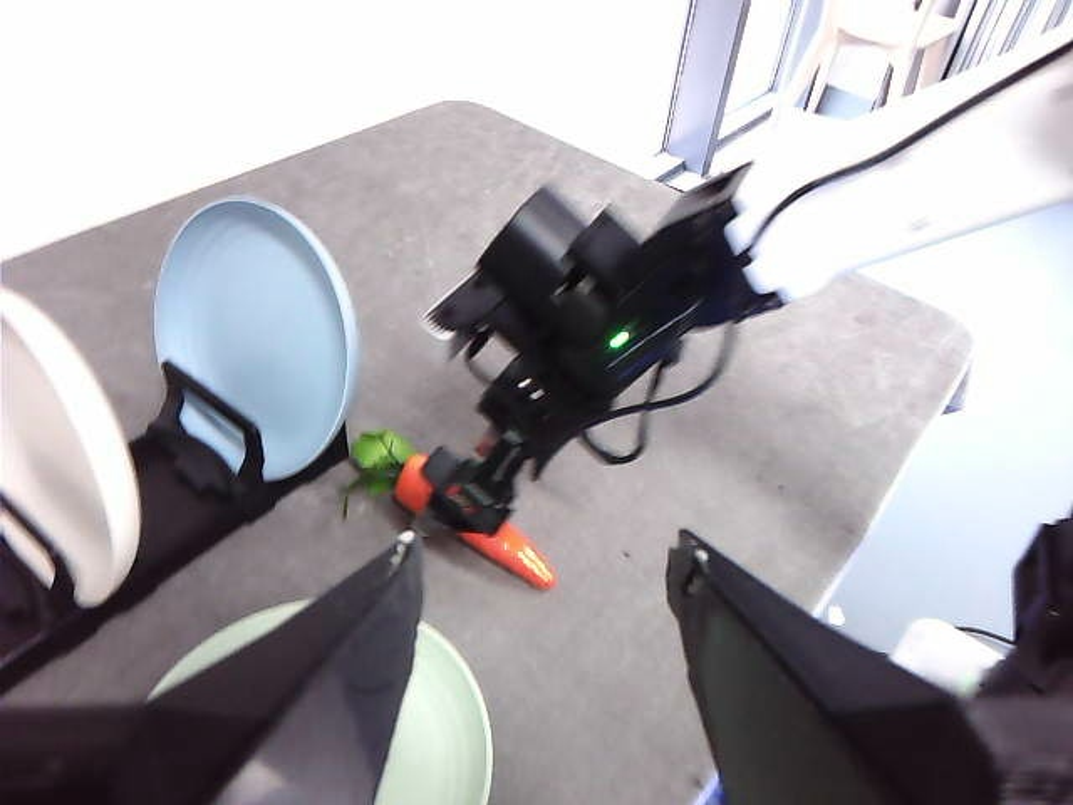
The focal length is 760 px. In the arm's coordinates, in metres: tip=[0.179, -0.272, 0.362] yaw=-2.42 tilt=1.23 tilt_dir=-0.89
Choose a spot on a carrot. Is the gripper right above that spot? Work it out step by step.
Carrot: at (515, 552)
Spot straight below the gripper: below the image
Gap right in the image ≈ 0.008 m
Gap up in the image ≈ 0.256 m
Image right, in the arm's axes = (cos(yaw), sin(yaw)) = (cos(-2.42), sin(-2.42)) = (-0.751, -0.661)
Image up, in the arm's axes = (-sin(yaw), cos(yaw)) = (0.661, -0.751)
Move = gap right × image right + gap up × image up = 0.008 × (-0.751, -0.661) + 0.256 × (0.661, -0.751) = (0.163, -0.198) m
Target = tip + move = (0.179, -0.272) + (0.163, -0.198) = (0.342, -0.470) m
Length of the move = √(0.163² + (-0.198)²) = 0.256 m
Lined up (within 0.02 m)? 0.256 ≥ 0.02, so no
